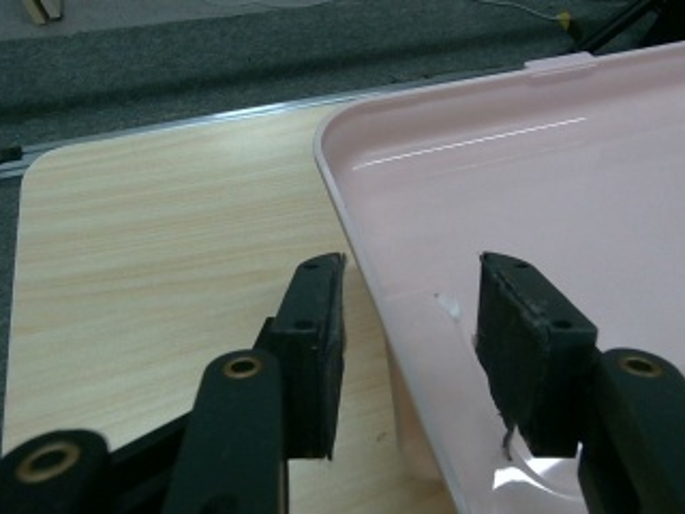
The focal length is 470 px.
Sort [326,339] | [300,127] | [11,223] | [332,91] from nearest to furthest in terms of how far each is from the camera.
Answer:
[326,339], [300,127], [11,223], [332,91]

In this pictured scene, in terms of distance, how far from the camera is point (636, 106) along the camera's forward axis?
19.1 cm

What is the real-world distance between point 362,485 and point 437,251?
0.347ft

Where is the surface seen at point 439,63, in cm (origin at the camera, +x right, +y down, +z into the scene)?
(27.0, -53.5, 126.4)

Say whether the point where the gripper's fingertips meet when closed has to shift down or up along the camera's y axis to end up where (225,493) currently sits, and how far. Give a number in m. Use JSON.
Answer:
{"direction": "down", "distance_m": 0.017}

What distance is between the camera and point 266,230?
10.04 inches

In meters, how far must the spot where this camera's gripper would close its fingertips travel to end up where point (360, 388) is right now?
0.12

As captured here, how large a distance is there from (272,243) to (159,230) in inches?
2.39

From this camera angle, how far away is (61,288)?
0.24 metres

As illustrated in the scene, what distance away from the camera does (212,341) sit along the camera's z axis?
224 millimetres

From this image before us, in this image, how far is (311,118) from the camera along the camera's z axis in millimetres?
297

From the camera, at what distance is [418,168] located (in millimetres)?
176

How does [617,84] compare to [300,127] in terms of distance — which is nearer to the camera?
[617,84]

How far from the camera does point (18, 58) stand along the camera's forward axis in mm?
1231

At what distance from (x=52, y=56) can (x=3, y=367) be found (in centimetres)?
82.1

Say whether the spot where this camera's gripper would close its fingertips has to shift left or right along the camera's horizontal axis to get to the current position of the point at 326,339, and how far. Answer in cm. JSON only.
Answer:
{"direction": "left", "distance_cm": 2.0}

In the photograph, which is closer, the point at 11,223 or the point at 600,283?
the point at 600,283

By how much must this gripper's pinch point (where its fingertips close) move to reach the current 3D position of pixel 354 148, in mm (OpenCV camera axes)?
(-13, -47, 58)

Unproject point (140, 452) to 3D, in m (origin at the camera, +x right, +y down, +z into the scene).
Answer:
(-0.027, 0.027, 0.065)

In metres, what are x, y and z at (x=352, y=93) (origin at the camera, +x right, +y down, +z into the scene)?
(0.027, -0.423, 1.200)

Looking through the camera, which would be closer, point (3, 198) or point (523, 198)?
point (523, 198)

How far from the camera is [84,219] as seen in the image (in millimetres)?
256

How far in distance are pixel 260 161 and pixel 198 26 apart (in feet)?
4.04

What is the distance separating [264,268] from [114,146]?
0.404 feet

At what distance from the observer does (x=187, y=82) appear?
120.3 centimetres

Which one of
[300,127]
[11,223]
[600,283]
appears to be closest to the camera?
[600,283]

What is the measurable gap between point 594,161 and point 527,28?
1.41m
